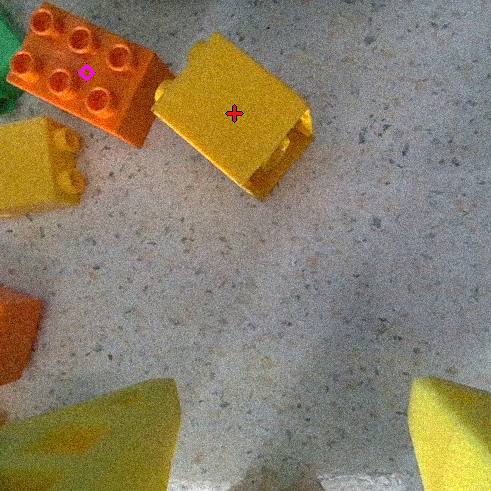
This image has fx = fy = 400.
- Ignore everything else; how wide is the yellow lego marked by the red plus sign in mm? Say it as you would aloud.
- Thirty-two millimetres.
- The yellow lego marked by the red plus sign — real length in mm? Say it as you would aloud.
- Forty-seven millimetres.
